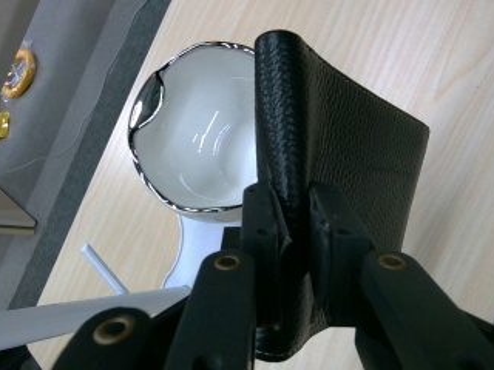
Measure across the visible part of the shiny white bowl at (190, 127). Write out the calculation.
Real span ≈ 12.4 cm
Edge pixels: (192, 47), (192, 216)
Span in the image = 216 - 47 = 169 px
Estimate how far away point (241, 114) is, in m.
0.31
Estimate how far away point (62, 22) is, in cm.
175.7
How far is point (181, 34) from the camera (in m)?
0.40
